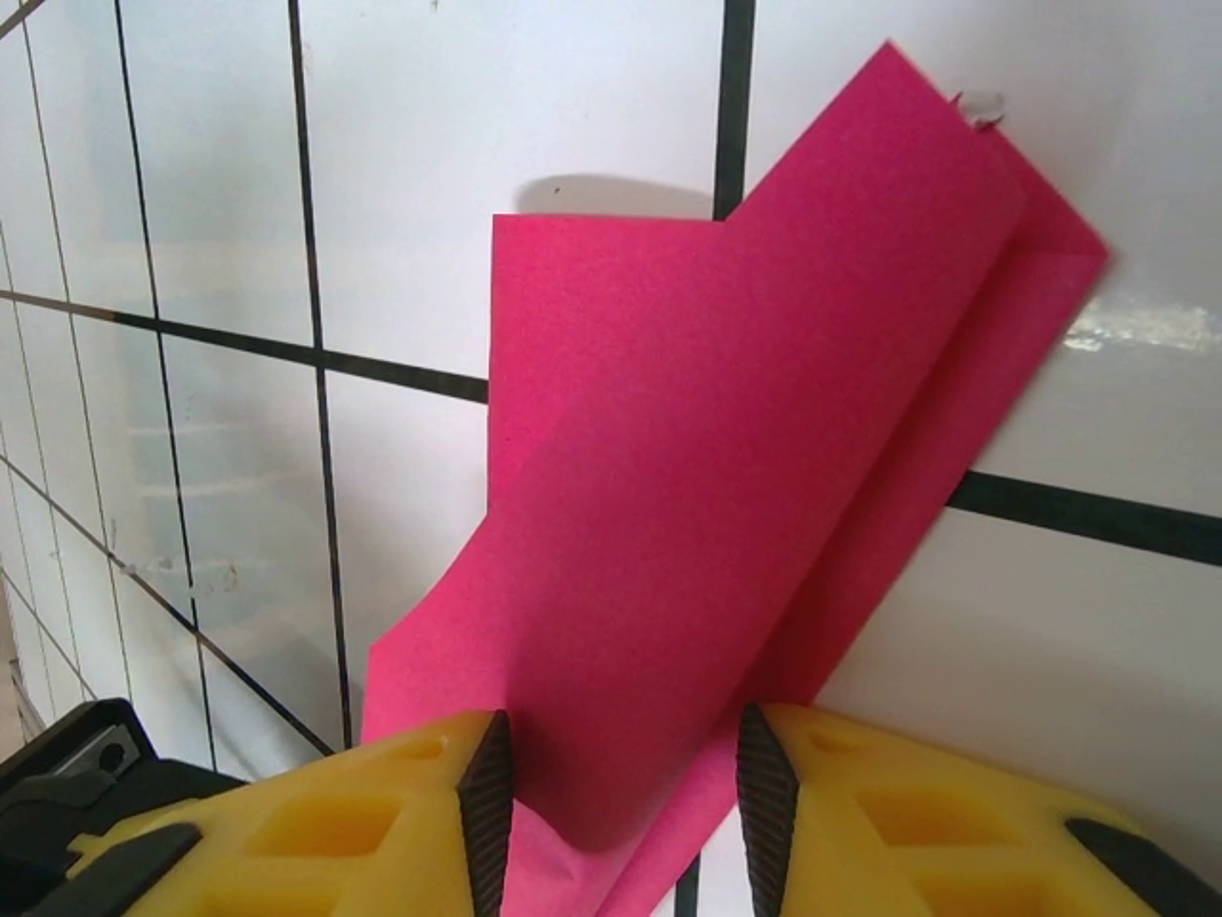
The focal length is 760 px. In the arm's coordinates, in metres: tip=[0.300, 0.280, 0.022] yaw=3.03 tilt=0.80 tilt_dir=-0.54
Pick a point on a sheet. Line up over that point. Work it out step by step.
Sheet: at (745, 440)
Going straight down, the gripper lands at: (627, 745)
Error right in the image ≈ 0.015 m
Error up in the image ≈ 0.038 m
Image right, in the arm's axes = (cos(yaw), sin(yaw)) = (cos(3.03), sin(3.03)) = (-0.994, 0.111)
Image up, in the arm's axes = (-sin(yaw), cos(yaw)) = (-0.111, -0.994)
Move = error right × image right + error up × image up = 0.015 × (-0.994, 0.111) + 0.038 × (-0.111, -0.994) = (-0.019, -0.036) m
New position = tip + move = (0.300, 0.280) + (-0.019, -0.036) = (0.281, 0.244) m
Length of the move = √((-0.019)² + (-0.036)²) = 0.041 m
Lined up already (within 0.02 m)? 0.041 ≥ 0.02, so no
